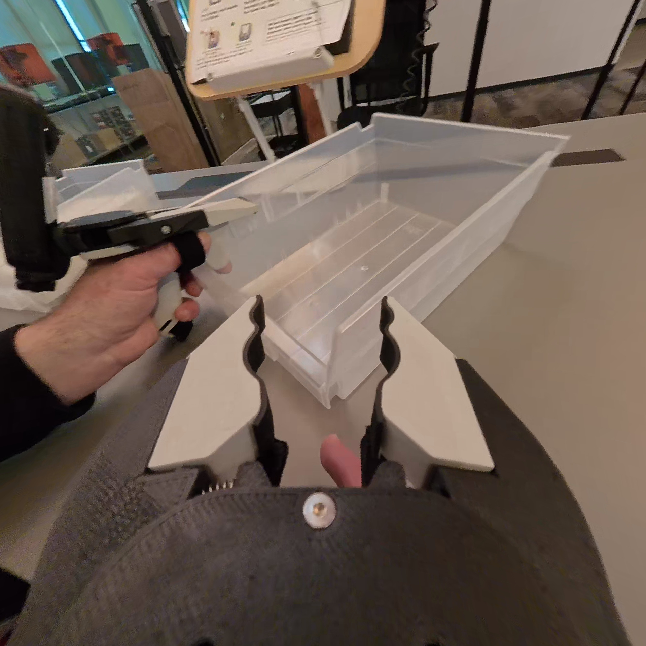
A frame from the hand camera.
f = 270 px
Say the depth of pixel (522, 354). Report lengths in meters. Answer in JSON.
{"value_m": 0.215}

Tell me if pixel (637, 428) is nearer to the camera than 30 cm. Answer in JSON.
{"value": true}

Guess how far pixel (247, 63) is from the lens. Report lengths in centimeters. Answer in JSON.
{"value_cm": 42.3}

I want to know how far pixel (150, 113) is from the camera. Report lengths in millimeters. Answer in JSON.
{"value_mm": 2818}

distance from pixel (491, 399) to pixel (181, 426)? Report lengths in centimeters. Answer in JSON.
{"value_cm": 8.4}

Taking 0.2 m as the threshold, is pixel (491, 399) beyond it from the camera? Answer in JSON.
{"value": false}

